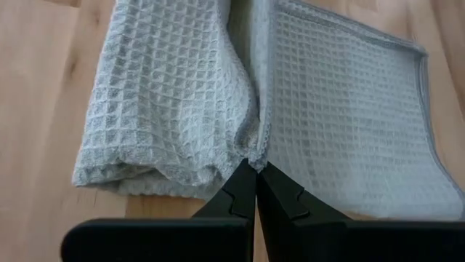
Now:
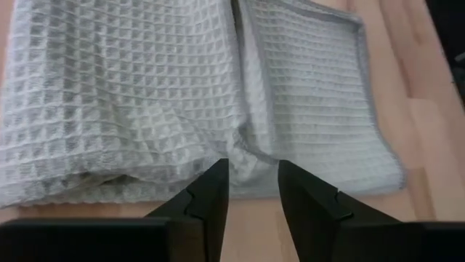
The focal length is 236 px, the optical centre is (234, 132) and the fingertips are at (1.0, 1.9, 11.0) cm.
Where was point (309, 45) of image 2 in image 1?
[372, 71]
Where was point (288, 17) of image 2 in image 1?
[354, 44]
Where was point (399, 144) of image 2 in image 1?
[459, 175]
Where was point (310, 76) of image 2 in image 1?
[373, 101]
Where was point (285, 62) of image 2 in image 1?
[350, 86]
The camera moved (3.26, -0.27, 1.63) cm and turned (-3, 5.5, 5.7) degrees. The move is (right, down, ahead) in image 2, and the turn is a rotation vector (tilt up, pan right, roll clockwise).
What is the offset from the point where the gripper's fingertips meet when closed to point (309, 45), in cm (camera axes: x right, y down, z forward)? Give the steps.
Match in image 1: (372, 71)
Lens distortion: small
Without the rotation = (372, 71) rotated by (3, -5.5, -5.7) degrees = (338, 49)
Disparity in x = 338 - 309 = 29 px
Pixels from centre = 338 - 234 = 104 px
Depth = (focal length * move right - pixels from centre * move ahead) / disparity = (236 * 3.26 - 104 * 1.63) / 29 = (769.36 - 169.52) / 29 = 599.84 / 29 = 20.7 cm
Right of the camera = (x - centre x) * depth / focal length = (309 - 234) * 20.7 / 236 = 6.6 cm
Down from the camera = (y - centre y) * depth / focal length = (45 - 132) * 20.7 / 236 = -7.6 cm
Offset = (right, down, depth) - fingertips = (6.6, -7.6, 20.7) - (1.0, 1.9, 11.0) = (5.6, -9.5, 9.7) cm
Between the fingers? no
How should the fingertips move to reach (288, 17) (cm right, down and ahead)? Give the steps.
Match in image 1: (354, 44)
Lens distortion: small
Without the rotation = (354, 44) rotated by (3, -5.5, -5.7) degrees = (319, 23)
Disparity in x = 319 - 288 = 31 px
Pixels from centre = 319 - 234 = 85 px
Depth = (focal length * move right - pixels from centre * move ahead) / disparity = (236 * 3.26 - 85 * 1.63) / 31 = (769.36 - 138.55) / 31 = 630.81 / 31 = 20.3 cm
Right of the camera = (x - centre x) * depth / focal length = (288 - 234) * 20.3 / 236 = 4.6 cm
Down from the camera = (y - centre y) * depth / focal length = (17 - 132) * 20.3 / 236 = -9.9 cm
Offset = (right, down, depth) - fingertips = (4.6, -9.9, 20.3) - (1.0, 1.9, 11.0) = (3.6, -11.8, 9.3) cm
Between the fingers? no
